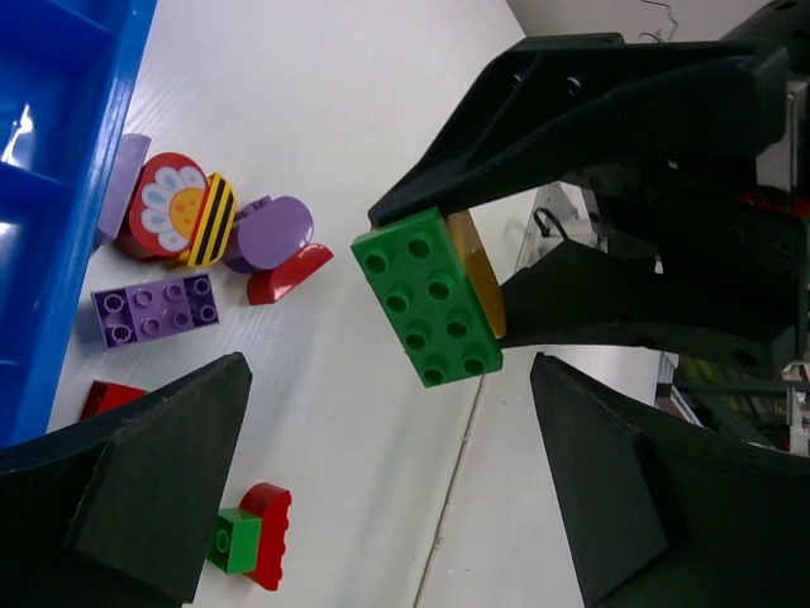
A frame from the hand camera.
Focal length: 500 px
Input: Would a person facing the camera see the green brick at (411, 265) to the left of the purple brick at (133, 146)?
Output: Yes.
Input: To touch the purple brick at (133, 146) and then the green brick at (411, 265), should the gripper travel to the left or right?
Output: Right.
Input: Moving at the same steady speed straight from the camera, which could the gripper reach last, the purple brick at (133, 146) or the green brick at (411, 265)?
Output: The purple brick.
